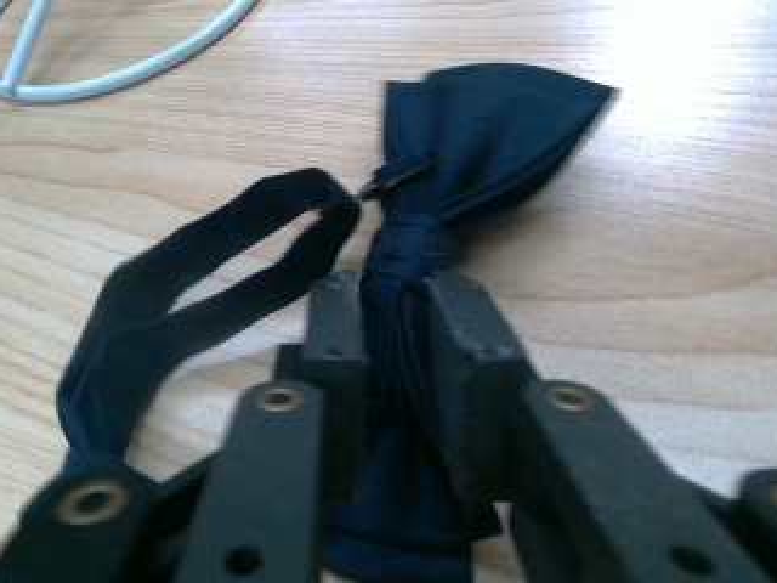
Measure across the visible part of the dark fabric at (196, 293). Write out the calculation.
Real size ≈ 7.5 cm
Endpoints: (61, 420), (324, 175)
Apparent size = sqrt((324 - 61)^2 + (420 - 175)^2) = 359 px
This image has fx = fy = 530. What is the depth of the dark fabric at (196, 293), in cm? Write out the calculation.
Depth = focal length * real size / apparent size = 530 * 7.5 / 359 = 11.1 cm
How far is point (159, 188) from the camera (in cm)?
15.8
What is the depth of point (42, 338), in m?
0.137
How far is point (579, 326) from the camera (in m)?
0.111
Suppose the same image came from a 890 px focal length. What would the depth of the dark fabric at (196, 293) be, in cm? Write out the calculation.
Depth = focal length * real size / apparent size = 890 * 7.5 / 359 = 18.6 cm
